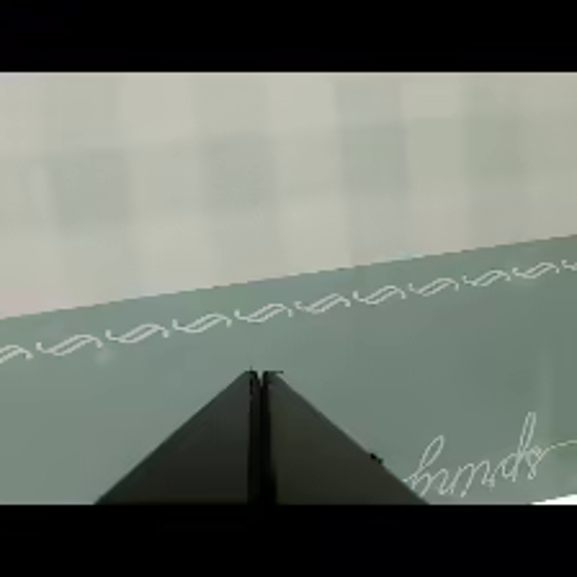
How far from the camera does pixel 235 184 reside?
12.95 inches

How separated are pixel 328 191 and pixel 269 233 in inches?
1.60

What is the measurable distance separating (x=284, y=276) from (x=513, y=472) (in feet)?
0.639

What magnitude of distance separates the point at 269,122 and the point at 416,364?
163mm

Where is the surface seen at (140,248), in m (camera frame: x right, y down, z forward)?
(-0.067, -0.026, 0.321)

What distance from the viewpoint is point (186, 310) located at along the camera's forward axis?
33.0 centimetres

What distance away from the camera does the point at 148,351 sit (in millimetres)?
327

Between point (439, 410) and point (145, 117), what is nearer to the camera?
point (145, 117)

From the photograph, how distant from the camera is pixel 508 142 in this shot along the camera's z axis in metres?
0.364

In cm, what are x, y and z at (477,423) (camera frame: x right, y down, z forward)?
(12.8, 7.7, 37.9)

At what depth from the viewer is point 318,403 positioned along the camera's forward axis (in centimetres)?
35.3

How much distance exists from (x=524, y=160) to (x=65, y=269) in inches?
10.59

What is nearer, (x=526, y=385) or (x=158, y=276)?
(x=158, y=276)

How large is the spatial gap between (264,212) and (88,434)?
0.490ft

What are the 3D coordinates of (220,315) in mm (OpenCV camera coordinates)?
(-26, 9, 335)

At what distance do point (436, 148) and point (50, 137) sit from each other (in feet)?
0.687

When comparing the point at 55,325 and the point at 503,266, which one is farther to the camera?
the point at 503,266

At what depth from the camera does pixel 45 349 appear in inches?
12.39

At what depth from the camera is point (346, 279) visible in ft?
1.149

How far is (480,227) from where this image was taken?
0.367 m

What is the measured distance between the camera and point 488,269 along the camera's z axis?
0.371 meters
